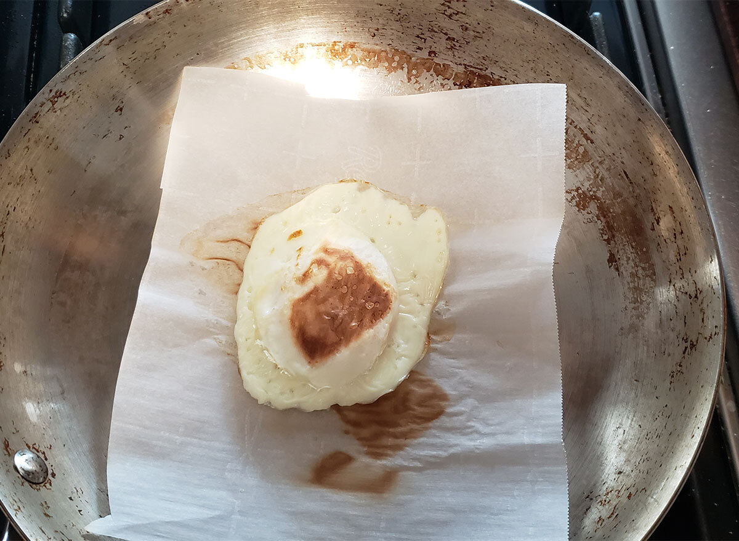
**Question:** How much jaw opening does the fried egg require?
Options: 14 centimetres | 23 centimetres | 8 centimetres
**Answer:** 8 centimetres

**Question:** Checking: how far is the fried egg from my camera right now?
Options: 66 centimetres | 31 centimetres
**Answer:** 31 centimetres

